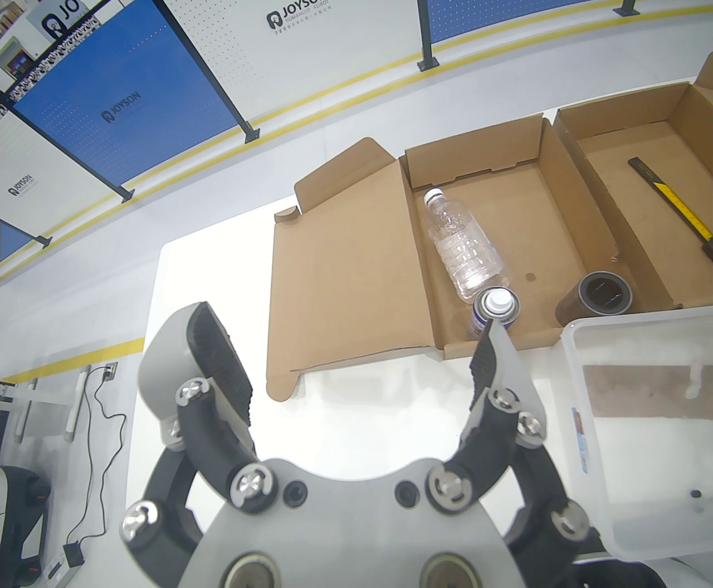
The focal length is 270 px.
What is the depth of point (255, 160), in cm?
205.5
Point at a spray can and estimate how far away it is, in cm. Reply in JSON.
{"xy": [493, 307], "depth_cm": 26.0}
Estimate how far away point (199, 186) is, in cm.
216.6
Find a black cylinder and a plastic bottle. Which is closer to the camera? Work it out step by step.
Black cylinder: pixel (605, 292), depth ≈ 27.2 cm
Plastic bottle: pixel (464, 251), depth ≈ 34.3 cm
Compare the depths: 27.2 < 34.3
Closer to the camera: black cylinder
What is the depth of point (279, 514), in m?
0.057
